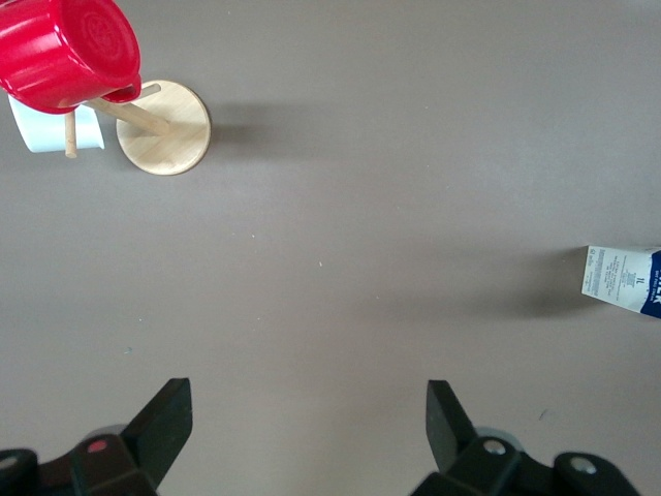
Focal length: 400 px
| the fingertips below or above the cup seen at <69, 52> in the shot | below |
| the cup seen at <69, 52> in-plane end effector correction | left: 157mm, up: 180mm |
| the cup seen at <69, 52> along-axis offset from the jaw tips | 102mm |
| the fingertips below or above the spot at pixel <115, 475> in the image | above |
